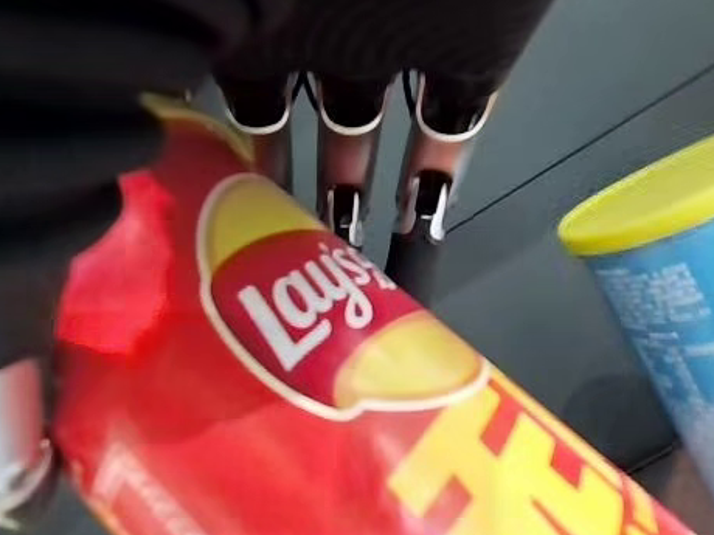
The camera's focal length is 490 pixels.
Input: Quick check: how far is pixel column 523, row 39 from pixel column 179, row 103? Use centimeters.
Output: 6.7
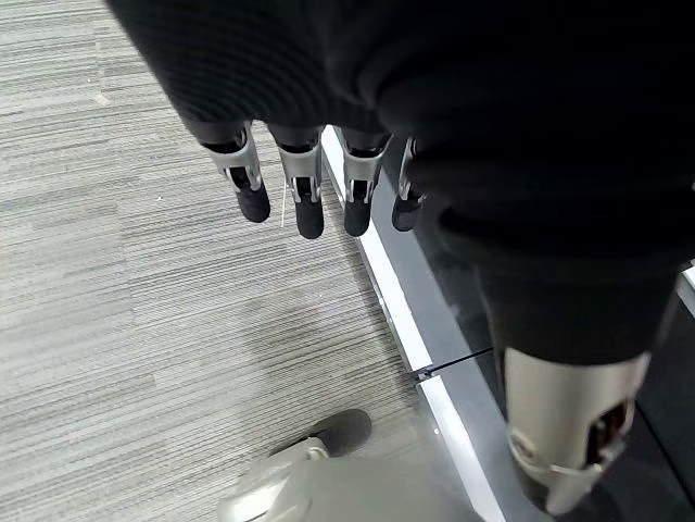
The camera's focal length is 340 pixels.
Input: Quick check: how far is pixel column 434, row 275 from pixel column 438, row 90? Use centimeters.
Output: 50.0
